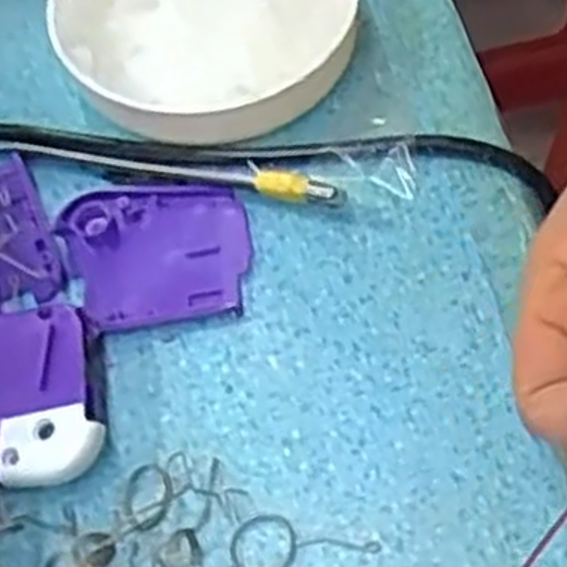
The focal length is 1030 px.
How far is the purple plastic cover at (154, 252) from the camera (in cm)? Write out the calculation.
Endpoints: (65, 258), (252, 258)
Actual size ≈ 6.1 cm
Size in pixels = 252 - 65 = 187 px
Distance = focal length × actual size / size in pixels = 1030 × 6.1 / 187 = 33.6 cm
